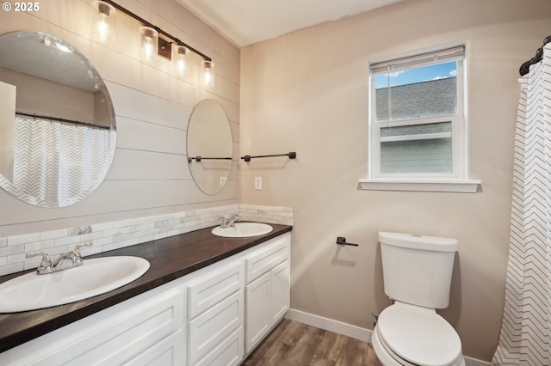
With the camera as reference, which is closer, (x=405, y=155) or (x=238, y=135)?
(x=405, y=155)

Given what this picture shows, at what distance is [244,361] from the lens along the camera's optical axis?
1.64 metres

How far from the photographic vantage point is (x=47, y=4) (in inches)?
45.1

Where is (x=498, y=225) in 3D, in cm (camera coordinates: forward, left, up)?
(150, -135, -26)

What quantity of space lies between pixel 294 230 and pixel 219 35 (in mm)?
1800

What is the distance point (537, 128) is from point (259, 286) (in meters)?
1.76

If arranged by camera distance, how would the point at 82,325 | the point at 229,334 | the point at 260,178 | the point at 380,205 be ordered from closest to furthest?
the point at 82,325 < the point at 229,334 < the point at 380,205 < the point at 260,178

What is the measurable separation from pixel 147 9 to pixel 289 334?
8.15 feet

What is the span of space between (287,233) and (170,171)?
102 centimetres

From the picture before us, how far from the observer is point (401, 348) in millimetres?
1111

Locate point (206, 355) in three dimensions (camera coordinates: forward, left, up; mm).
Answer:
(1245, 347, -865)

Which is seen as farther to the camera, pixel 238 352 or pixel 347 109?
pixel 347 109

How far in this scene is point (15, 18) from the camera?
3.47ft

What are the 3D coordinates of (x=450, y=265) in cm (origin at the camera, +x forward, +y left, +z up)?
(148, -104, -50)

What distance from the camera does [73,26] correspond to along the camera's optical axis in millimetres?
1229

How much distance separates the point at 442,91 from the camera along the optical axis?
5.67ft

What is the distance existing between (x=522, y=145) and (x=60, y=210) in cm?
246

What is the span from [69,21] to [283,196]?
1.71 metres

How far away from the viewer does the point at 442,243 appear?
1479 millimetres

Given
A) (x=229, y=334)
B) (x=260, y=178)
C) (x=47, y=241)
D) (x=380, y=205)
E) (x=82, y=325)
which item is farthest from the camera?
(x=260, y=178)

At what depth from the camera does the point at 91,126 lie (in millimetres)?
1312

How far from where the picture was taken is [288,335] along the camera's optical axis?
1929mm

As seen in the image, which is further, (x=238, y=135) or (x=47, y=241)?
(x=238, y=135)
